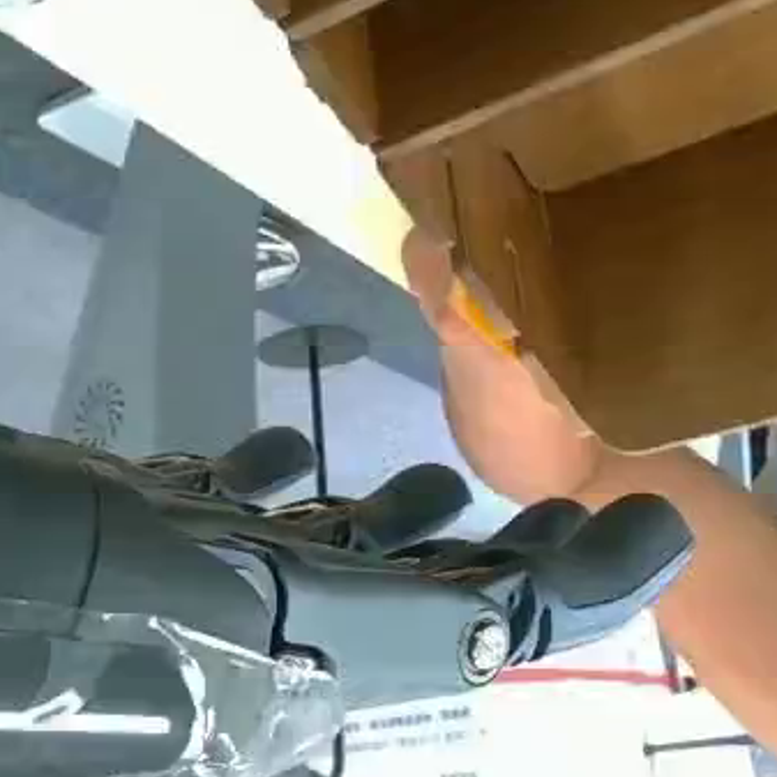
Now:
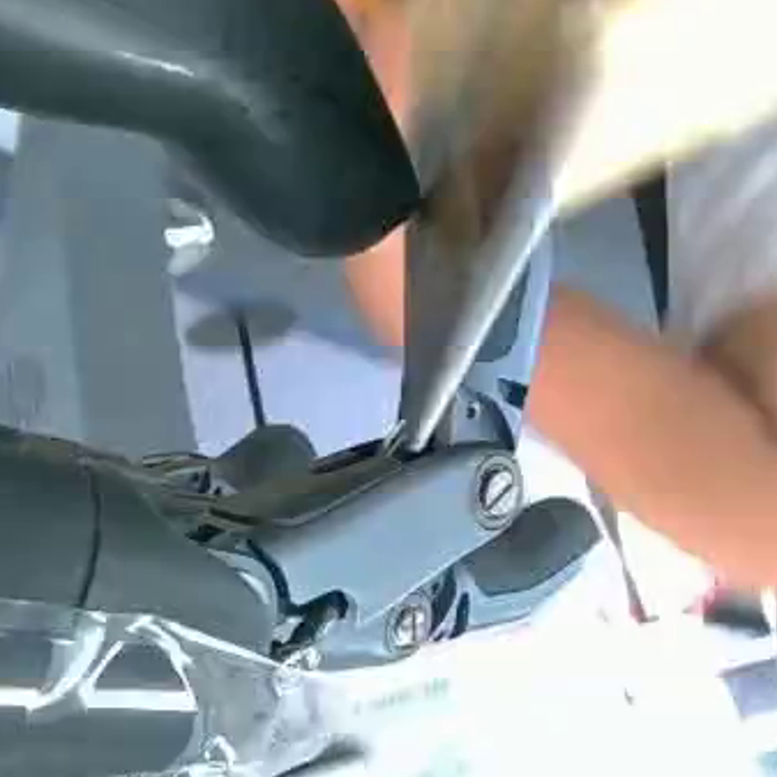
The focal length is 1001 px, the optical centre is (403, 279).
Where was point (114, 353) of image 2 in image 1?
[193, 386]
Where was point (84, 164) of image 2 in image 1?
[186, 194]
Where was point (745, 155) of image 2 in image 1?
out of view
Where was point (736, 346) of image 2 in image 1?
out of view
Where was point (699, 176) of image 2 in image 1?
out of view
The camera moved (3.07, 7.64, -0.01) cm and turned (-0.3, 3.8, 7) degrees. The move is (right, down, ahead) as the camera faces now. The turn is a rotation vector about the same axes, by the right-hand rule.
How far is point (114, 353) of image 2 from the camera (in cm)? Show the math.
Match in image 1: (193, 386)
Lens distortion: small
Corrected for the turn = (193, 386) rotated by (0.3, -3.8, -7) degrees = (138, 412)
Parallax in y = 412 - 353 = 59 px
Pixels from centre = 412 - 279 = 133 px
Depth = (focal length * move down - pixels from centre * move ahead) / parallax = (1001 * 7.64 - 133 * (-0.01)) / 59 = (7647.64 - (-1.33)) / 59 = 7648.97 / 59 = 129.6 cm
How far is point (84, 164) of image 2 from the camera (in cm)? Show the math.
Match in image 1: (186, 194)
Lens distortion: small
Corrected for the turn = (186, 194) rotated by (0.3, -3.8, -7) degrees = (106, 219)
Parallax in y = 219 - 164 = 55 px
Pixels from centre = 219 - 279 = -60 px
Depth = (focal length * move down - pixels from centre * move ahead) / parallax = (1001 * 7.64 - (-60) * (-0.01)) / 55 = (7647.64 - 0.6) / 55 = 7647.04 / 55 = 139.0 cm
